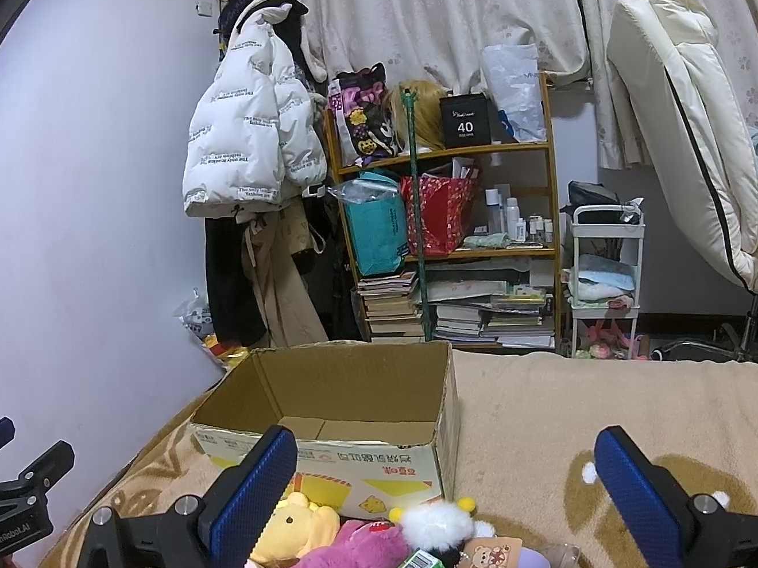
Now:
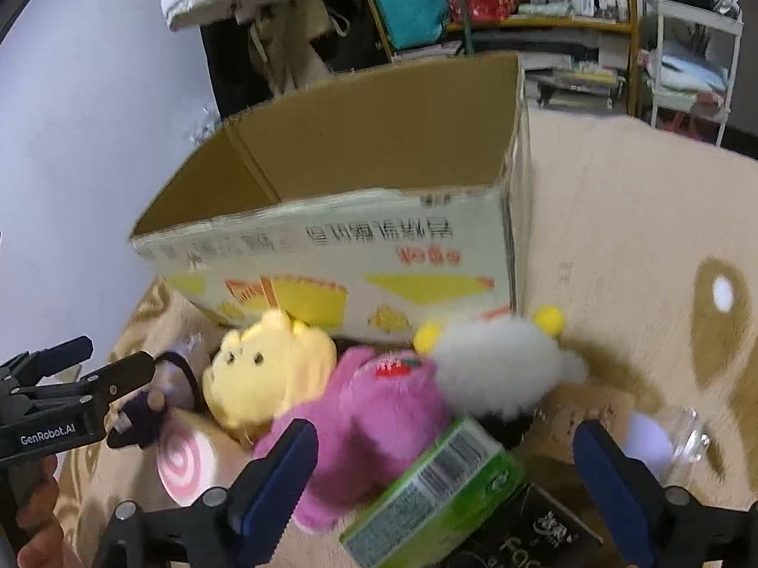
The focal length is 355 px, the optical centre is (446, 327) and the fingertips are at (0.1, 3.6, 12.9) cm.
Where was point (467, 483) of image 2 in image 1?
out of view
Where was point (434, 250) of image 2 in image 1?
[402, 468]
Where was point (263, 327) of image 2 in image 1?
[289, 502]
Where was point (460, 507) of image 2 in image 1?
out of view
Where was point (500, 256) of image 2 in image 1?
[434, 470]
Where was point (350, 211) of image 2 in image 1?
[362, 448]
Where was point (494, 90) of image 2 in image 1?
[430, 378]
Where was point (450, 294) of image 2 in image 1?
[409, 490]
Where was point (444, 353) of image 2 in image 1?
[406, 521]
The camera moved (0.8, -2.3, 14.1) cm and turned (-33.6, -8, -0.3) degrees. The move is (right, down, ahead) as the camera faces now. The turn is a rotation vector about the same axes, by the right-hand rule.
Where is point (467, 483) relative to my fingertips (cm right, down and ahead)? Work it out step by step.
Match in image 1: out of view, so can't triangulate
Estimated depth: about 11.8 cm
Right of the camera: about 0.8 cm
Down from the camera: about 5.6 cm
From the fingertips = (right, down, depth) - fingertips = (0.8, 5.6, 11.8) - (0.1, 3.6, 12.9) = (0.7, 2.0, -1.1) cm
Between the fingers? maybe
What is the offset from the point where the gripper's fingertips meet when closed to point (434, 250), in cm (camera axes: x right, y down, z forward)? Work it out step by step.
Match in image 1: (402, 468)
Lens distortion: too large to triangulate
Estimated depth: about 12.6 cm
Right of the camera = (x - centre x) * depth / focal length = (434 - 446) * 12.6 / 355 = -0.4 cm
Down from the camera = (y - centre y) * depth / focal length = (250 - 327) * 12.6 / 355 = -2.7 cm
From the fingertips = (right, down, depth) - fingertips = (-0.4, -2.7, 12.6) - (0.1, 3.6, 12.9) = (-0.5, -6.3, -0.3) cm
Between the fingers? no
